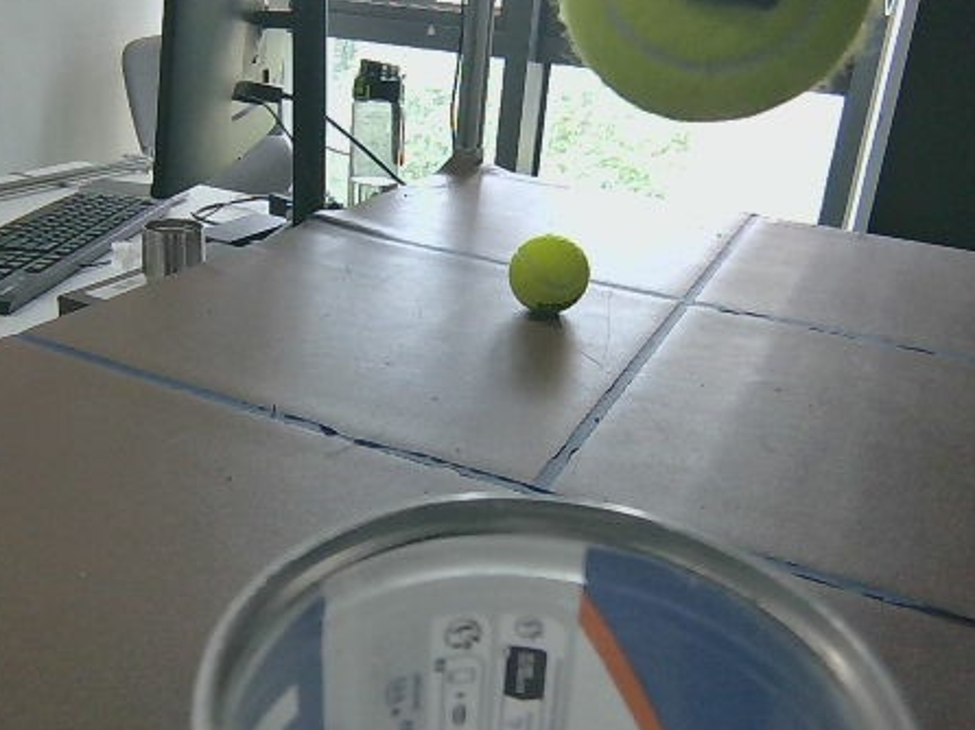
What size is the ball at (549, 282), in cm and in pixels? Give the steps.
True span: about 6.5 cm
Edges: (549, 234), (549, 313)
Span in pixels = 313 - 234 = 79 px
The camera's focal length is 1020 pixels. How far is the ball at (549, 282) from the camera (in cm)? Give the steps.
Depth = focal length * true span / span in pixels = 1020 * 6.5 / 79 = 83.9 cm
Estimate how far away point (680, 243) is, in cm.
110.3
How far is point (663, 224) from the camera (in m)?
1.180
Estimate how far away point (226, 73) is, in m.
1.097
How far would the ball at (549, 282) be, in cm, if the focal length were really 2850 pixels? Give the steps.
Depth = focal length * true span / span in pixels = 2850 * 6.5 / 79 = 234.5 cm
